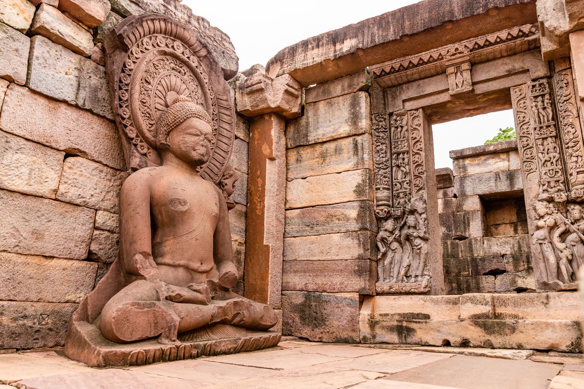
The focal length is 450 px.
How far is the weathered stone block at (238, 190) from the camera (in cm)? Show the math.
Edges: (244, 173), (238, 203)
Physical size ≈ 37.5 cm
Apparent size = √((244 - 238)² + (203 - 173)²) = 31 px
Distance from the camera = focal length × physical size / apparent size = 450 × 37.5 / 31 = 544.4 cm
